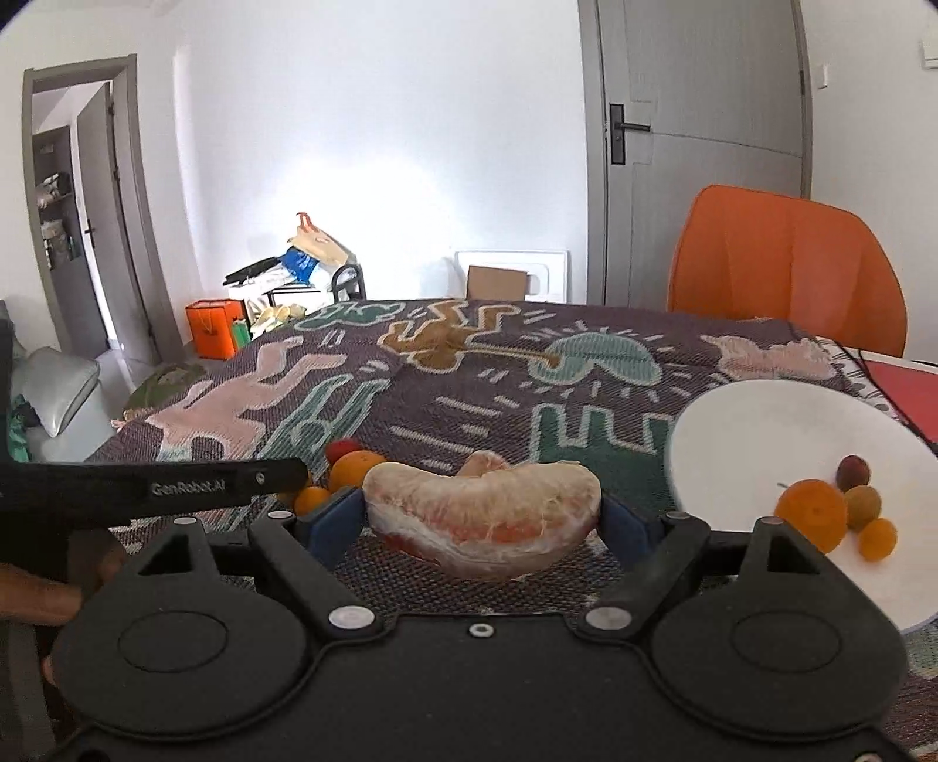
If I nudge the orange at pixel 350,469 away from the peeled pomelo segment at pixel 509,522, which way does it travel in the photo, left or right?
left
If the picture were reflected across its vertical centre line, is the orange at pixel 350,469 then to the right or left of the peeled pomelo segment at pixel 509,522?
right
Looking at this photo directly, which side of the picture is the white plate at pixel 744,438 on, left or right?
right
